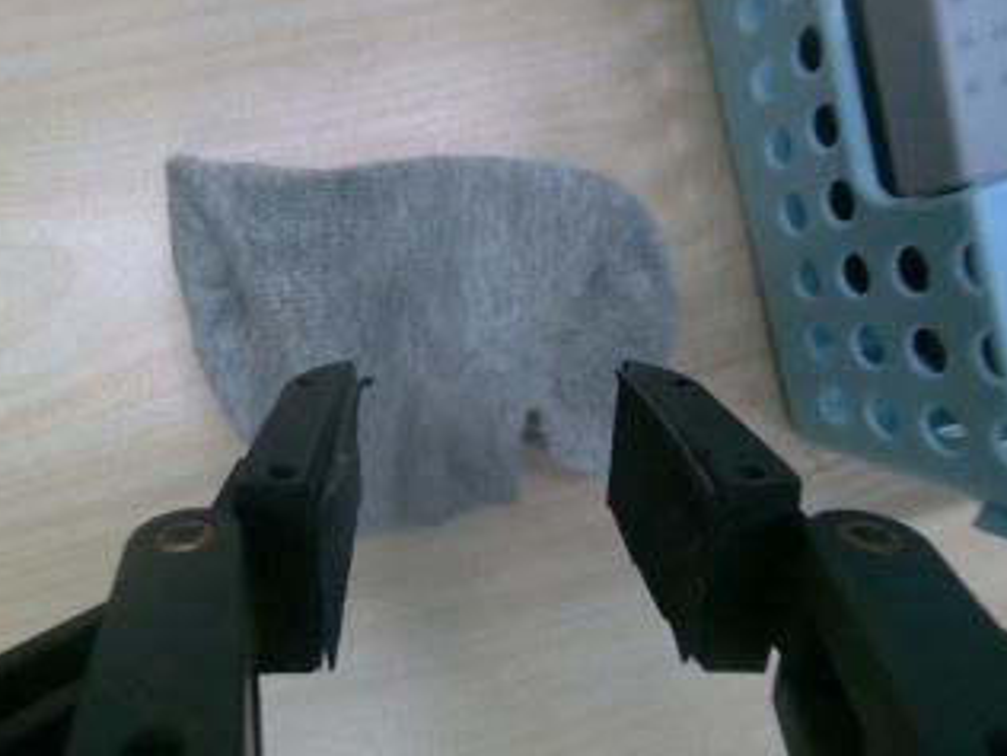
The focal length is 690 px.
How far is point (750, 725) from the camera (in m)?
0.186
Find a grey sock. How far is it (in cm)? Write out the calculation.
Pixel: (431, 339)
Endpoints: (195, 344), (673, 344)
Span in the image = 673 - 195 = 478 px
True span ≈ 11.6 cm
Distance from the camera = focal length × true span / span in the image = 690 × 11.6 / 478 = 16.7 cm
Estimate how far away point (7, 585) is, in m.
0.164
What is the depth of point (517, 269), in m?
0.164
